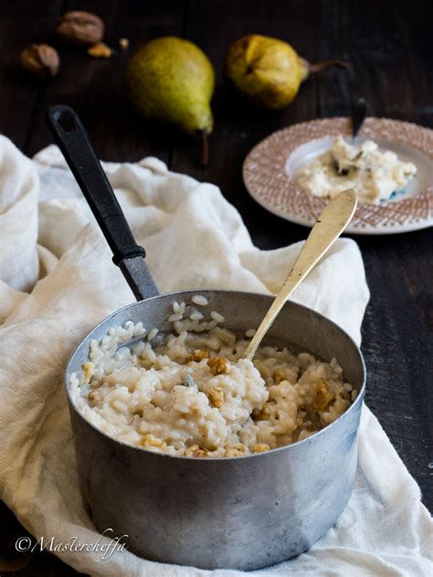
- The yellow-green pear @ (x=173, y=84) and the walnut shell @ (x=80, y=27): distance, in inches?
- Roughly 9.1 in
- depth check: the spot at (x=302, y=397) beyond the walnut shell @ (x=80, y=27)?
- No
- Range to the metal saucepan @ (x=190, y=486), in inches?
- Roughly 25.5 in
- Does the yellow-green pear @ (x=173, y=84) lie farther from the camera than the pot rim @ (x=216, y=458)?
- Yes
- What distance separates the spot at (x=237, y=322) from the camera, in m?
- Roughly 0.786 m
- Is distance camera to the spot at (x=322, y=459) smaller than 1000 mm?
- Yes
